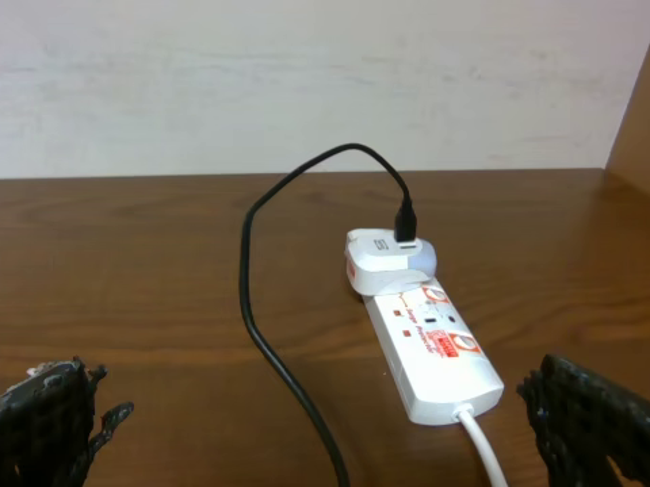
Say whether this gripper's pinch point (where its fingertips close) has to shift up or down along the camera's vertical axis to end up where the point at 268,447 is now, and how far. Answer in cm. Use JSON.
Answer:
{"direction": "down", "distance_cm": 8.5}

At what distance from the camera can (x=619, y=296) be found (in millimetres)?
405

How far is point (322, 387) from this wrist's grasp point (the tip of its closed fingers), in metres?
0.211

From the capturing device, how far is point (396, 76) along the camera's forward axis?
1.877 feet

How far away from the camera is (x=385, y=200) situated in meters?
0.543

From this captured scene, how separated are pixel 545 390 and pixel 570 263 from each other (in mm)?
409

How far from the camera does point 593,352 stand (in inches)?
13.47

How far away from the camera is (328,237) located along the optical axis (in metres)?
0.463

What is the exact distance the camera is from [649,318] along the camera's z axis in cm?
38.1

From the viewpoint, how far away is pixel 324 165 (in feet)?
2.030

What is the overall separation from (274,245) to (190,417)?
0.682ft

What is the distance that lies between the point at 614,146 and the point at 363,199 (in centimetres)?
41.7

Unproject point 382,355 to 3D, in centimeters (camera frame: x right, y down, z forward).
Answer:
(4.2, 8.1, 32.3)

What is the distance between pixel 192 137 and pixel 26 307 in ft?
0.992

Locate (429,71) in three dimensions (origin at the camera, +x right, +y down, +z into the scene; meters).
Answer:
(0.136, -0.224, 0.575)

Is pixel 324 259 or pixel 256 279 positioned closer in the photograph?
pixel 256 279

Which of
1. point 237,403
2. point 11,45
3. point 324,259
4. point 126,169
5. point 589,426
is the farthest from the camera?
point 126,169

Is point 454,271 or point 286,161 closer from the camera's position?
point 454,271

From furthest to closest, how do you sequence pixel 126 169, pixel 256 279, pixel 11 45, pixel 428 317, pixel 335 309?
pixel 126 169 → pixel 11 45 → pixel 256 279 → pixel 335 309 → pixel 428 317

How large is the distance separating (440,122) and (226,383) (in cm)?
47.2

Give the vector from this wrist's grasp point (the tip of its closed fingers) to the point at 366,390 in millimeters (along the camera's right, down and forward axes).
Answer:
(32, 64, 201)

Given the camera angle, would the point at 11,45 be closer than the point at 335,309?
No

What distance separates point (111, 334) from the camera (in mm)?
327

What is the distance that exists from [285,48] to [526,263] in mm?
369

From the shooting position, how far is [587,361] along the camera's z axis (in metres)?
0.333

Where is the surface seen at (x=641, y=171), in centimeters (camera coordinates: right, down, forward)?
(44.1, -10.1, 63.0)

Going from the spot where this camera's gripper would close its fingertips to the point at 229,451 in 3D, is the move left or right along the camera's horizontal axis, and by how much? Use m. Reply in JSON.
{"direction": "left", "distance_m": 0.051}
